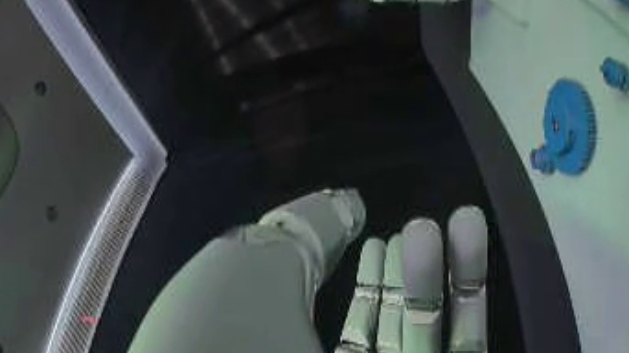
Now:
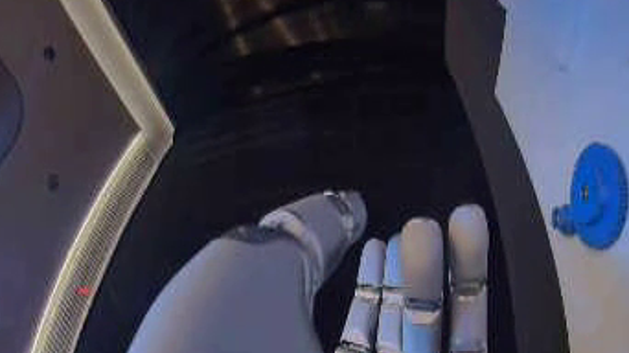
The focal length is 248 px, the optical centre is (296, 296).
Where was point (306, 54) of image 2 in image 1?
[288, 66]
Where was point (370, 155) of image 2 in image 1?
[359, 154]
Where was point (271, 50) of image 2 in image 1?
[254, 66]
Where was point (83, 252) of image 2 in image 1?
[84, 280]
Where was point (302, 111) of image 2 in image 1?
[290, 121]
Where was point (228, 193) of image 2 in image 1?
[224, 208]
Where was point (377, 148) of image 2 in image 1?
[366, 146]
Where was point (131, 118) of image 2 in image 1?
[124, 145]
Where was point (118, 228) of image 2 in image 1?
[118, 254]
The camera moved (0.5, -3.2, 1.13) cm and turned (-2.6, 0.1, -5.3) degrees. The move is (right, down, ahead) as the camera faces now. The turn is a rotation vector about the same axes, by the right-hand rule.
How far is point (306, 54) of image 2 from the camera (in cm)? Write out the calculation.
In image 1: (288, 66)
Lens distortion: too large to triangulate
Depth by eye ≈ 111.5 cm
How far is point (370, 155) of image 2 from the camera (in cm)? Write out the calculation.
In image 1: (359, 154)
Lens distortion: too large to triangulate
Depth by eye ≈ 88.4 cm
